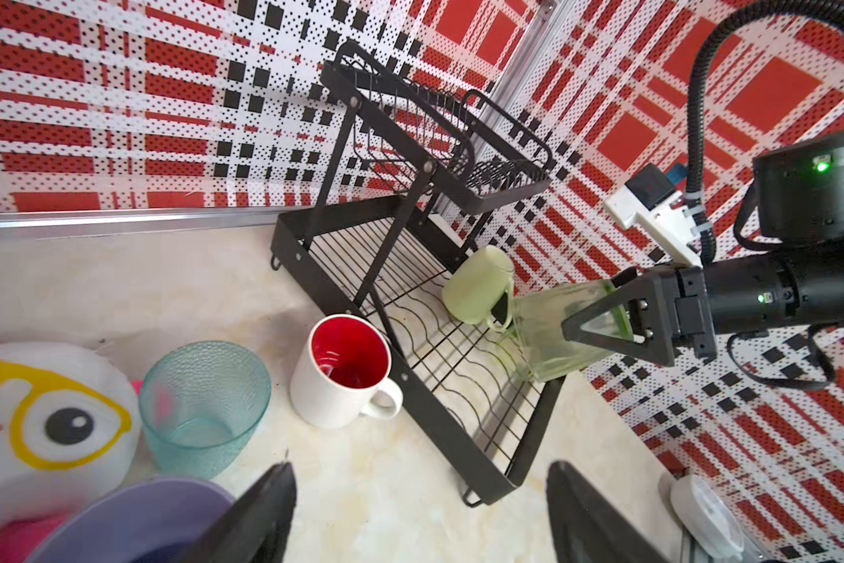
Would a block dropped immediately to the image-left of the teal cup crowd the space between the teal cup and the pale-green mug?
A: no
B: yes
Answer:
A
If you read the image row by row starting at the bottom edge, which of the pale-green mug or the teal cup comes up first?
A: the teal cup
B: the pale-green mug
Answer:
A
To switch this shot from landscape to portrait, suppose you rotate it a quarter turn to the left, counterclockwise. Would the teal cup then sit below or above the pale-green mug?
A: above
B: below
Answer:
B
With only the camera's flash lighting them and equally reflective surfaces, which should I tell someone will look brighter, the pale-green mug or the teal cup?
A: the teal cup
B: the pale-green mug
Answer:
A
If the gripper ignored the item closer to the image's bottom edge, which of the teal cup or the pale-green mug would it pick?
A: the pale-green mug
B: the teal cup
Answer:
A
